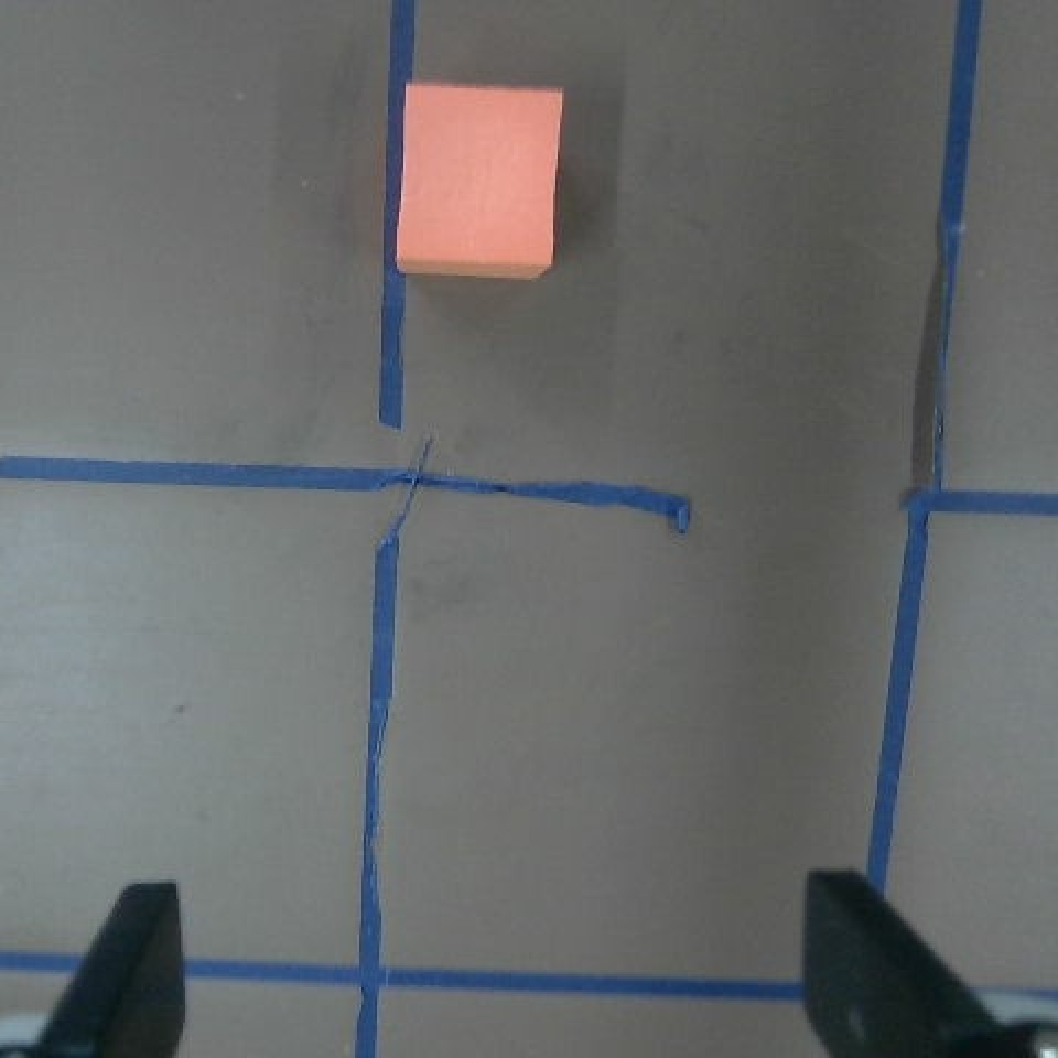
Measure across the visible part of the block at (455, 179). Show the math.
Physical size ~ 5.7 cm
Edges: (402, 176), (554, 185)
Size in the image = sqrt((554 - 402)**2 + (185 - 176)**2) = 152 px
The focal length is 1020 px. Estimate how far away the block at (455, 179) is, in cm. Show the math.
Depth = focal length * physical size / size in the image = 1020 * 5.7 / 152 = 38.2 cm
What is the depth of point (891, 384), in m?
0.45
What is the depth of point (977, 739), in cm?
47.5
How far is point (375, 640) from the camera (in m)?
0.47
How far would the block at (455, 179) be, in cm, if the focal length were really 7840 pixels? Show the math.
Depth = focal length * physical size / size in the image = 7840 * 5.7 / 152 = 294.0 cm
